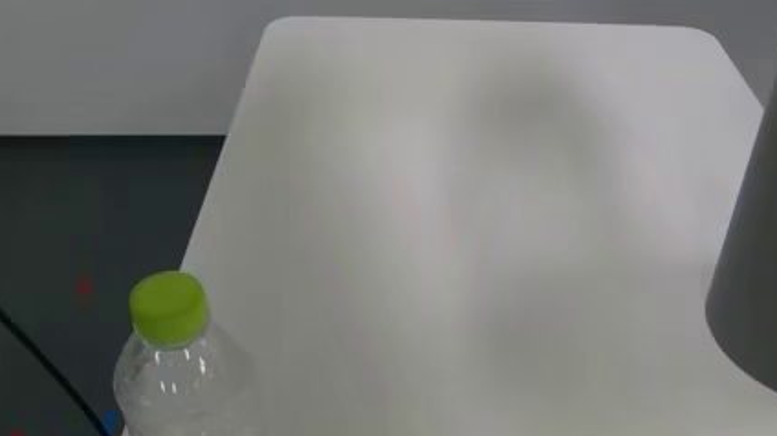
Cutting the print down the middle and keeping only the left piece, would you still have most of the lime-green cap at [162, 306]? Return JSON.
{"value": "yes"}
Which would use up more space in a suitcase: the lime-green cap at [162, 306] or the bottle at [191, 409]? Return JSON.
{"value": "the bottle"}
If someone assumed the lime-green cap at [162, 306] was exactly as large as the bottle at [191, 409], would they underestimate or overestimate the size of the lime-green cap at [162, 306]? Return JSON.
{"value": "overestimate"}
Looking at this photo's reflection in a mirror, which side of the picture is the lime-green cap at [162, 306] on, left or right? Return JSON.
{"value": "right"}
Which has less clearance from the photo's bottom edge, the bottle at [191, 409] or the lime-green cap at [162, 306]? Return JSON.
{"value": "the bottle"}
